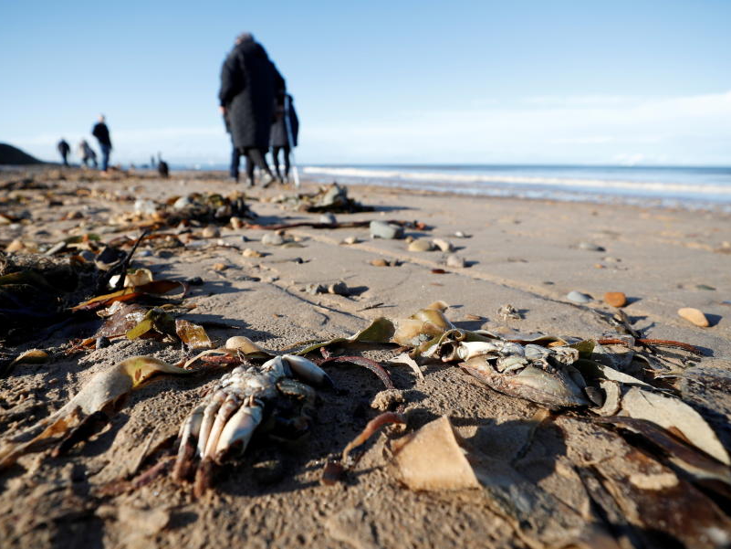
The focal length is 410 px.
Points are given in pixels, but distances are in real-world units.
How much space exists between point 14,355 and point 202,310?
68 cm

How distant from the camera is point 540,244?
3845 mm

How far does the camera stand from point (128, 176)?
43.3 feet

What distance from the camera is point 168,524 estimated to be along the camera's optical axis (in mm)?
730

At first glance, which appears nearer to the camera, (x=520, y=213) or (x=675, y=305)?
(x=675, y=305)

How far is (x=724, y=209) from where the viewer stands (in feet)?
29.8

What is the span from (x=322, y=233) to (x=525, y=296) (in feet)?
6.86

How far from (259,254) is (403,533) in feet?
7.70

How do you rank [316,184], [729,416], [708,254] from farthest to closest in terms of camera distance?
1. [316,184]
2. [708,254]
3. [729,416]

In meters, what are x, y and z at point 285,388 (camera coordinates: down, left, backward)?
(0.29, 0.20, -1.03)

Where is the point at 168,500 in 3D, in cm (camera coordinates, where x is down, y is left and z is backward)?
(44, 39, -78)

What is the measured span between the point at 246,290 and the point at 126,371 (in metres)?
0.99

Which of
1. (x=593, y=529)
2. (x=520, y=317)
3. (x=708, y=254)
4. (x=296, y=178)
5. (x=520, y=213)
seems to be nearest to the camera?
(x=593, y=529)

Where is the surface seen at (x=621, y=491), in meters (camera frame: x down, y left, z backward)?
(0.44, -0.52, -0.88)

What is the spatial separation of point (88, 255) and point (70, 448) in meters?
2.06

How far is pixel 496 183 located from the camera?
57.7 feet

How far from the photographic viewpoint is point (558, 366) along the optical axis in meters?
1.23

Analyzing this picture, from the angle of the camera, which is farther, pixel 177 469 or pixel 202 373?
pixel 202 373

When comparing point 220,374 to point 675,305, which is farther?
point 675,305

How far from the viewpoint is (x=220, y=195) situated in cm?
466

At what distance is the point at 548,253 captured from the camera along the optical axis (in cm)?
345

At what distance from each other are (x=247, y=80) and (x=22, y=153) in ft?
117

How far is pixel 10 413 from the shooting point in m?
1.01
